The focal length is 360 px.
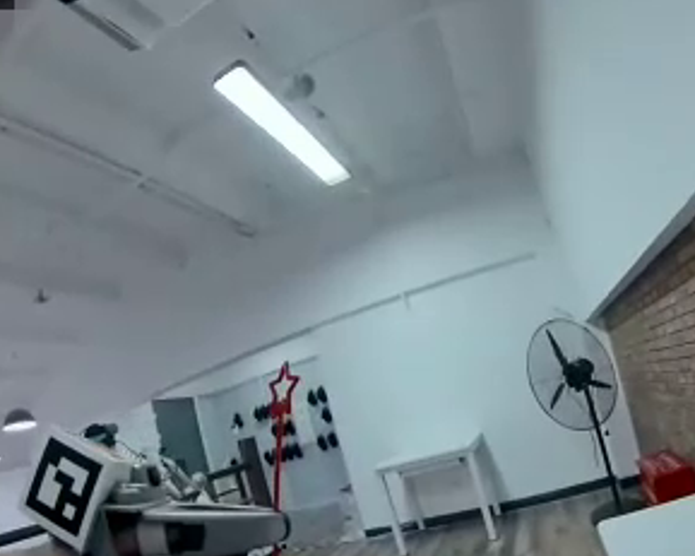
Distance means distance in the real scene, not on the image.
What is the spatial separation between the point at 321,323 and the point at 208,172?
67.34 inches

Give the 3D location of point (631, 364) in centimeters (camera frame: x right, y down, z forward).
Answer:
(180.1, 47.7, 181.4)

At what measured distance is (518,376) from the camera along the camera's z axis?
2663 mm

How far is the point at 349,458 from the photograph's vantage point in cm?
330.3

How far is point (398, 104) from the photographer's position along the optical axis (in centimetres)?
279.2

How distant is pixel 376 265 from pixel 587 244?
206.0cm

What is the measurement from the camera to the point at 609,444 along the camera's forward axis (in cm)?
209.6

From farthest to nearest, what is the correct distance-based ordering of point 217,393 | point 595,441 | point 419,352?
point 217,393, point 419,352, point 595,441

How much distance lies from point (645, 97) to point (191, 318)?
16.283 feet

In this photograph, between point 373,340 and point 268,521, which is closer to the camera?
point 268,521

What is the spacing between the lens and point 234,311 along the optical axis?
173.79 inches

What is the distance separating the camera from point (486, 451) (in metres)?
2.638

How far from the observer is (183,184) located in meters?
3.451

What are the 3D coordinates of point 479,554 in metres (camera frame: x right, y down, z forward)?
(0.783, 1.847, 1.859)

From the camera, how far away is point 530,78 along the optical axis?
6.746 feet

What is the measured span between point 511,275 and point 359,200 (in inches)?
67.54

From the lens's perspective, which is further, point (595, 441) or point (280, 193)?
point (280, 193)

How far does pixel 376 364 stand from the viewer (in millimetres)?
3352

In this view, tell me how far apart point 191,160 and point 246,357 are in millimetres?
2126

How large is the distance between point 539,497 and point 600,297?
180.7cm

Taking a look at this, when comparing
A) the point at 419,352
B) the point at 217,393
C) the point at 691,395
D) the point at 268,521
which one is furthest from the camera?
the point at 217,393

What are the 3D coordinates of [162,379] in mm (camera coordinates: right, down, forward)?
(-2574, 1224, 4959)
